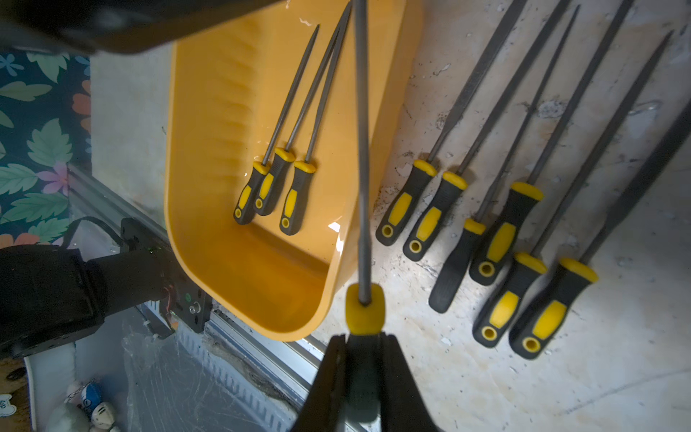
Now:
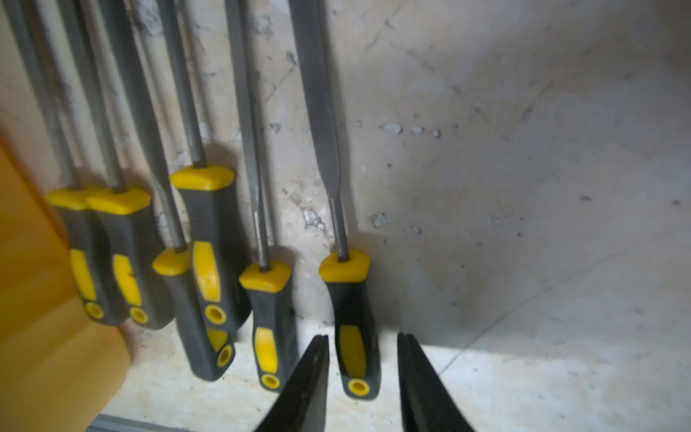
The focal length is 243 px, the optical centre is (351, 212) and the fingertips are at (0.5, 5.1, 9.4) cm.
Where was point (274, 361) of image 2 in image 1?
[505, 320]
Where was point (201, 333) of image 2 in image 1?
[459, 275]
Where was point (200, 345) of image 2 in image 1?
[452, 283]
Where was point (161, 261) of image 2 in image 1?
[469, 223]
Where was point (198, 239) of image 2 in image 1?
[507, 221]
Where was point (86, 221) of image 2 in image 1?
[428, 183]
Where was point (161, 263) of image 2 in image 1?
[470, 224]
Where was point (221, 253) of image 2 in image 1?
[515, 235]
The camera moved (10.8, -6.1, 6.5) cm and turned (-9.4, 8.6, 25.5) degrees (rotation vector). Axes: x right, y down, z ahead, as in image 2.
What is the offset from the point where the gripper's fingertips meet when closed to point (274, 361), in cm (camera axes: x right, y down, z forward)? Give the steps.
In image 1: (505, 320)
Lens distortion: small
With the camera's turn undone = (505, 320) rotated by (9.4, -8.6, -25.5) degrees = (474, 210)
Parallax in x = 474 - 274 = 200 px
Pixels from centre = 474 - 351 = 123 px
Depth = (focal length * move right - pixels from centre * move ahead) / parallax = (243 * 10.8 - 123 * 6.5) / 200 = (2624.4 - 799.5) / 200 = 1824.9 / 200 = 9.1 cm
Right of the camera: about -2.9 cm
Down from the camera: about 5.2 cm
Offset = (right, down, depth) - fingertips = (-2.9, 5.2, 9.1) - (0.5, 5.1, 9.4) = (-3.4, 0.1, -0.3) cm
Between the fingers? maybe
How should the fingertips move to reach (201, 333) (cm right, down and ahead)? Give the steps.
In image 1: (459, 275)
Lens distortion: small
With the camera's turn undone = (459, 275) rotated by (9.4, -8.6, -25.5) degrees = (424, 192)
Parallax in x = 424 - 201 = 223 px
Pixels from centre = 424 - 351 = 73 px
Depth = (focal length * move right - pixels from centre * move ahead) / parallax = (243 * 10.8 - 73 * 6.5) / 223 = (2624.4 - 474.5) / 223 = 2149.9 / 223 = 9.6 cm
Right of the camera: about -6.0 cm
Down from the camera: about 4.5 cm
Offset = (right, down, depth) - fingertips = (-6.0, 4.5, 9.6) - (0.5, 5.1, 9.4) = (-6.5, -0.6, 0.2) cm
Between the fingers? no
